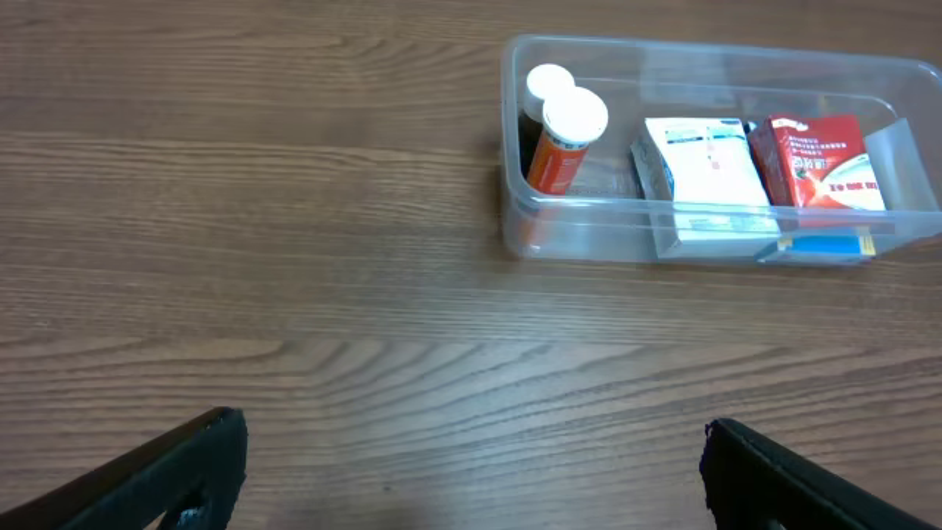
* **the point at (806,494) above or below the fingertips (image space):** below
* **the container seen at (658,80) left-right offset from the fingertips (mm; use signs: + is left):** -137
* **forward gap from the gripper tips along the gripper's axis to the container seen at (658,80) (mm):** 306
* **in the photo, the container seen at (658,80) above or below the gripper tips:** above
